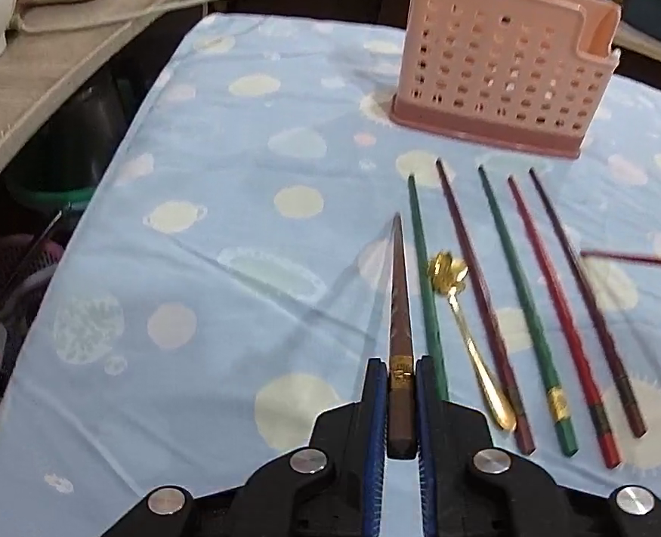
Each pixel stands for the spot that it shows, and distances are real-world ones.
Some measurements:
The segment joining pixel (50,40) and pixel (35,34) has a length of 4.5 cm.
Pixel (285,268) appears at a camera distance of 28.8 cm.
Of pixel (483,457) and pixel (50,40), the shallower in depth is pixel (483,457).
